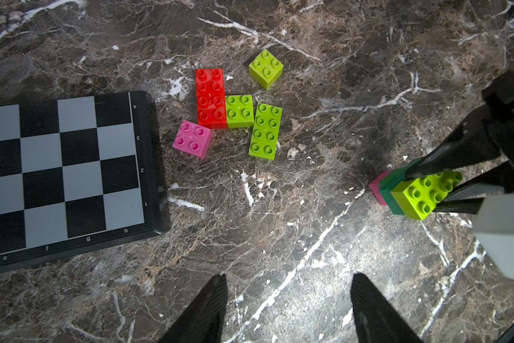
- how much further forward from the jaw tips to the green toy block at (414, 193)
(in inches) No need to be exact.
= 4
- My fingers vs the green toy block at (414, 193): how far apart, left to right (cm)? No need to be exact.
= 12 right
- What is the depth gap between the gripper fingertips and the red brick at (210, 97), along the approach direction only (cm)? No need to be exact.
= 19
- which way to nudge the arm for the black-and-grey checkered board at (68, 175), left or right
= left
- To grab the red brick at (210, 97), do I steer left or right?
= left
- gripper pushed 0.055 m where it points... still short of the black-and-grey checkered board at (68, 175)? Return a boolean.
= True
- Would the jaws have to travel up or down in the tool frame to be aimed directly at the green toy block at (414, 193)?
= down
